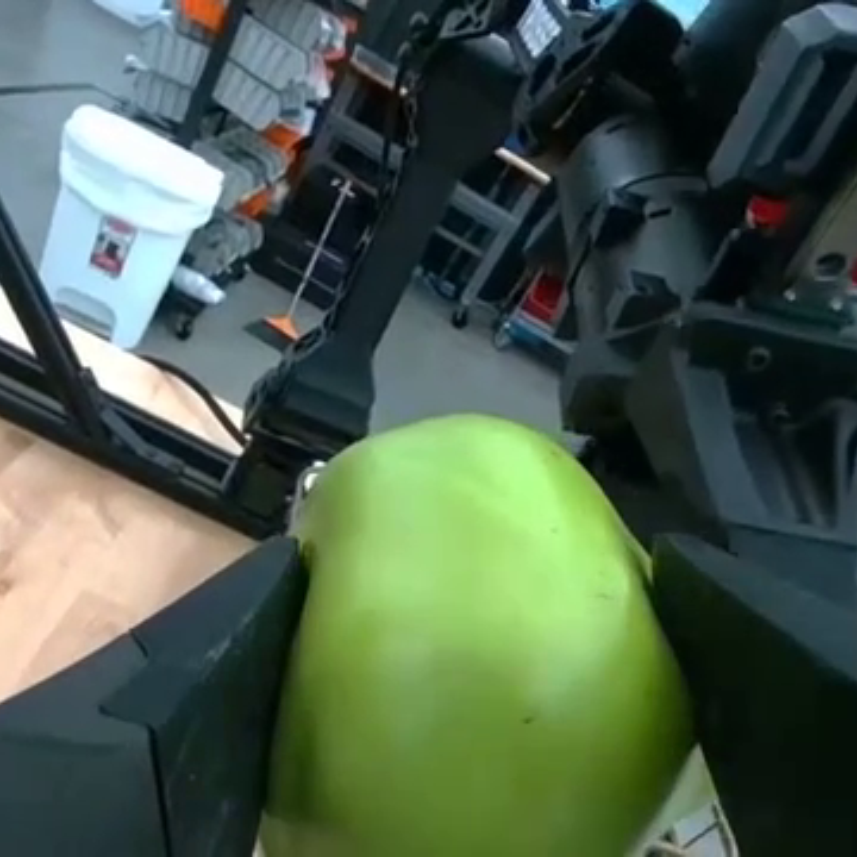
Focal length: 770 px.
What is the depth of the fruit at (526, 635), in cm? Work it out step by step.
Actual size ≈ 4.3 cm
Opposite edges: (293, 635), (662, 635)
Apparent size = 662 − 293 = 369 px
Distance = focal length × actual size ÷ apparent size = 770 × 4.3 ÷ 369 = 9.0 cm
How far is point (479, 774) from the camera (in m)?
0.078
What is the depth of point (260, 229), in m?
3.070
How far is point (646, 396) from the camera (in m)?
0.167
